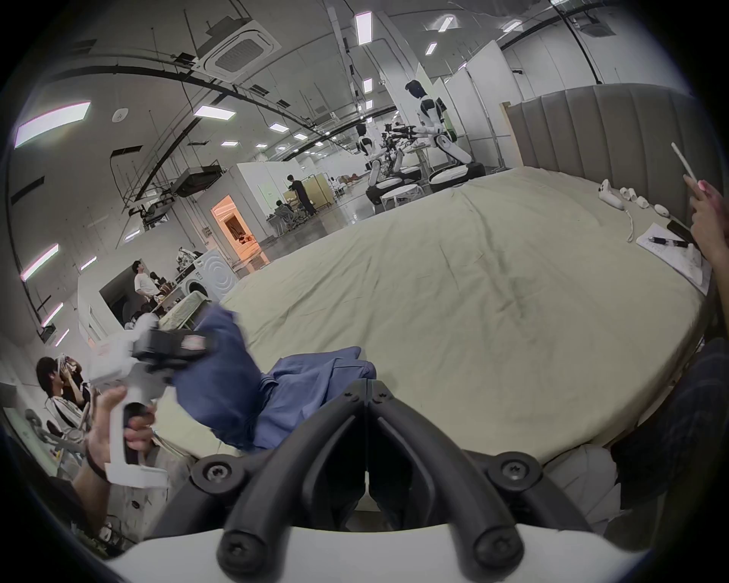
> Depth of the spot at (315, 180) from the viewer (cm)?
Approximately 707.9 cm.
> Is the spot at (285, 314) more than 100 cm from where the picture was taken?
No.
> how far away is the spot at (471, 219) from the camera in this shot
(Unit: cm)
Approximately 55.6 cm.
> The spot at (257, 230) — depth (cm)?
Approximately 691.4 cm.
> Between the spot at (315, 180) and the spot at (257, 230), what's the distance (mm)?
Approximately 2768 mm.
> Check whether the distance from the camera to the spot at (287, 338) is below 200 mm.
No.
